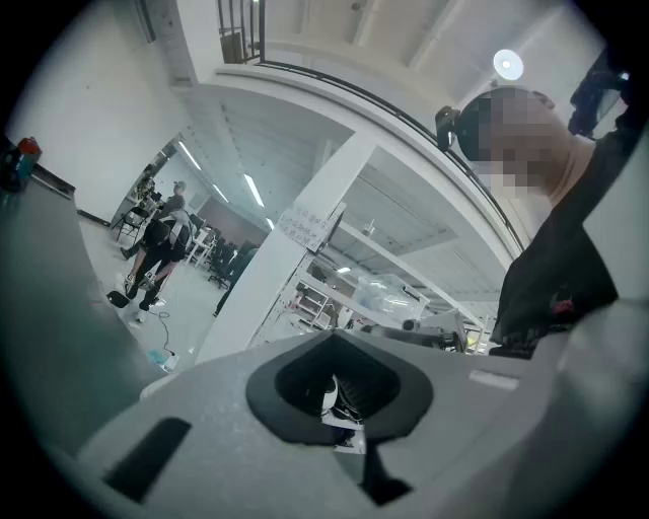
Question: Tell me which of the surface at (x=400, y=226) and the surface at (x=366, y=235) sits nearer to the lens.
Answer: I'd say the surface at (x=366, y=235).

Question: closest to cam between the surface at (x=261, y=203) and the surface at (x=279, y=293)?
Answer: The surface at (x=279, y=293) sits closer.

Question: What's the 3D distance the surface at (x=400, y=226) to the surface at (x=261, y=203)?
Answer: 10.6 feet or so.

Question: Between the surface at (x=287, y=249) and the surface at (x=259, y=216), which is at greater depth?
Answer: It's the surface at (x=259, y=216).

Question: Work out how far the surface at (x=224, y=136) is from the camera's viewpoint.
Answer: Close to 6.9 feet.

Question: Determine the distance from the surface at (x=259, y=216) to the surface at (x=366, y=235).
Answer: I get 13.1 feet.

